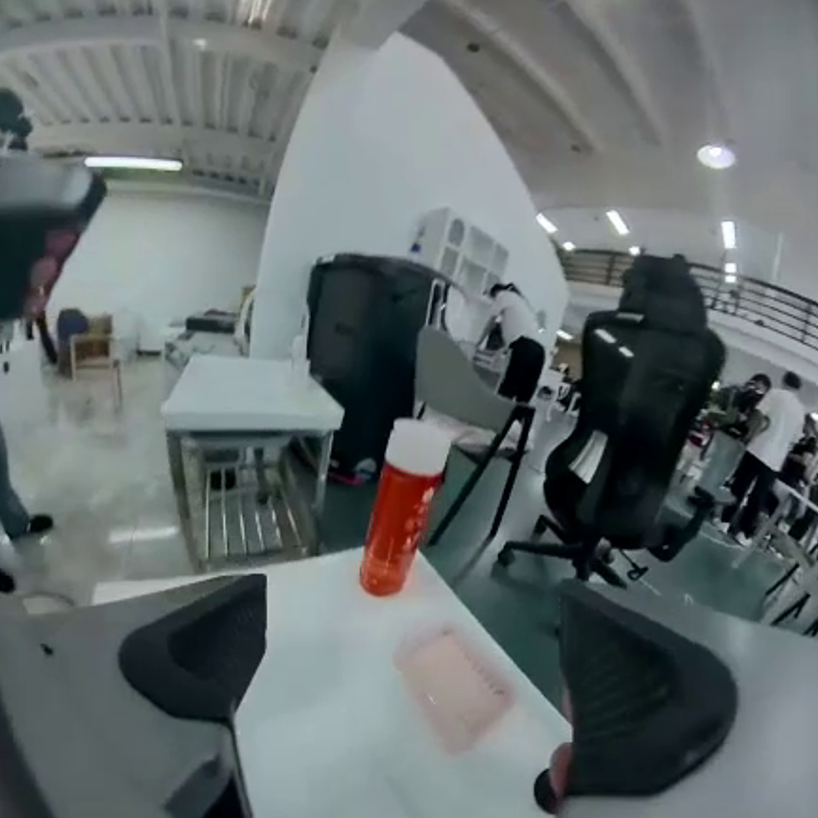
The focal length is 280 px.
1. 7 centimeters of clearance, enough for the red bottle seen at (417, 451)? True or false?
true
